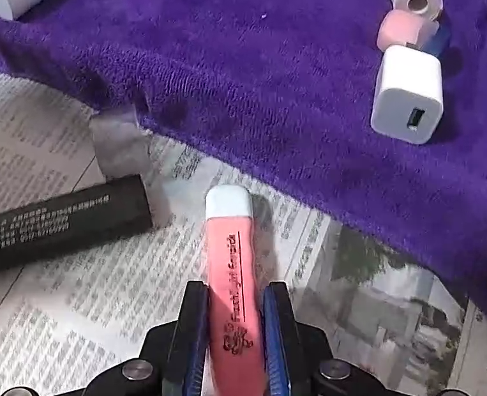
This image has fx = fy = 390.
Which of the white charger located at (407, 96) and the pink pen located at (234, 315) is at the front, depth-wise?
the pink pen

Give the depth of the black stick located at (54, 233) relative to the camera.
127 millimetres

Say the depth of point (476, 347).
115 millimetres

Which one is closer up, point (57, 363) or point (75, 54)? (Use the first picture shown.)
point (57, 363)

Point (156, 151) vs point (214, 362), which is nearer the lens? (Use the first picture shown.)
point (214, 362)

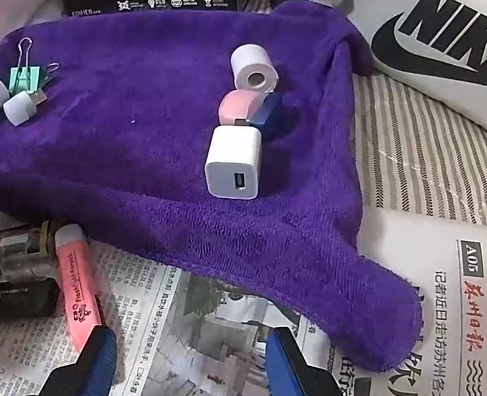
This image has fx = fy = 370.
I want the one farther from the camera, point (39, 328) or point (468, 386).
point (39, 328)

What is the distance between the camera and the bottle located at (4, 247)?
168 millimetres

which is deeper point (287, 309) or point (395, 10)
point (395, 10)

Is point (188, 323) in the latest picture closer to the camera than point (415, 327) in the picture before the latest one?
no

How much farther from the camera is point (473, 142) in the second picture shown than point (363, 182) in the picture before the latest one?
116 millimetres

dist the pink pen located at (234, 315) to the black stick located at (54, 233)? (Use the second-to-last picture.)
70 millimetres

